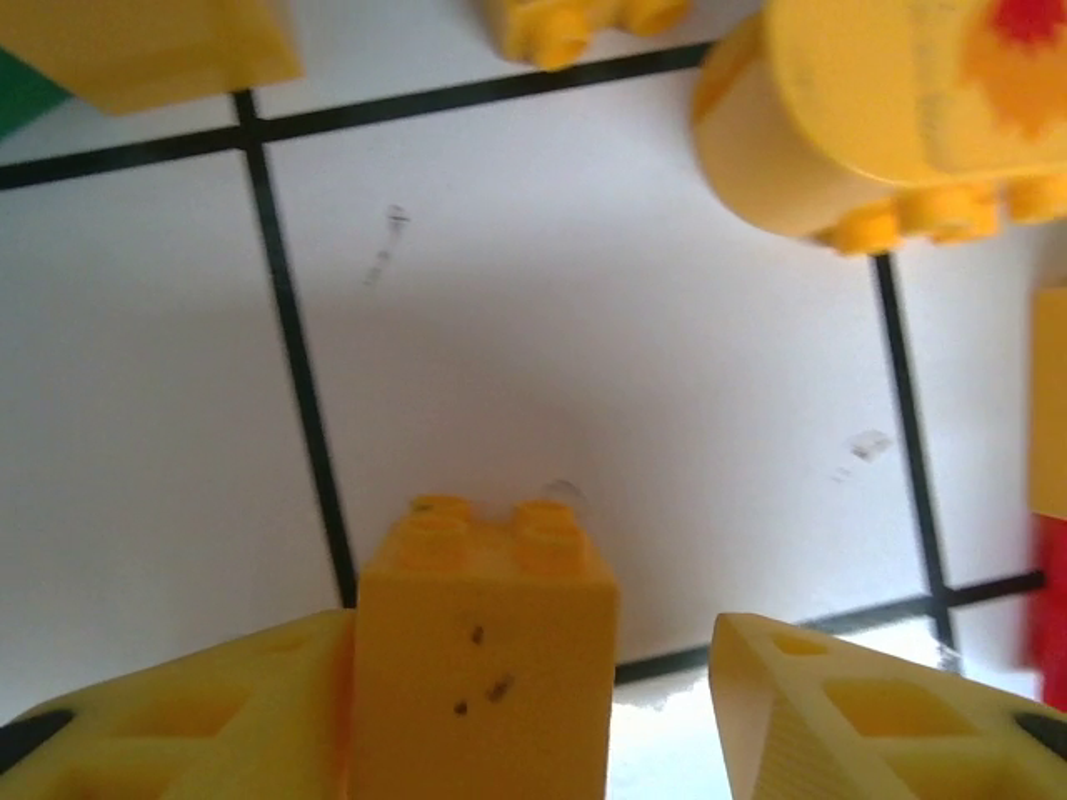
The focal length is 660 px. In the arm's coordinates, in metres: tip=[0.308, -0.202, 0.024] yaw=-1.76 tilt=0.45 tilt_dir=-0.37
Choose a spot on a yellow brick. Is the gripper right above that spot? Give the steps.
Yellow brick: at (484, 667)
Going straight down, the gripper lands at: (540, 643)
Offset right in the image ≈ -0.008 m
Offset up in the image ≈ 0.004 m
Image right, in the arm's axes = (cos(yaw), sin(yaw)) = (cos(-1.76), sin(-1.76)) = (-0.188, -0.982)
Image up, in the arm's axes = (-sin(yaw), cos(yaw)) = (0.982, -0.188)
Move = offset right × image right + offset up × image up = -0.008 × (-0.188, -0.982) + 0.004 × (0.982, -0.188) = (0.005, 0.007) m
Goal = tip + move = (0.308, -0.202) + (0.005, 0.007) = (0.313, -0.195) m
Distance to move = √(0.005² + 0.007²) = 0.009 m
Lined up (within 0.02 m)? 0.009 < 0.02, so yes
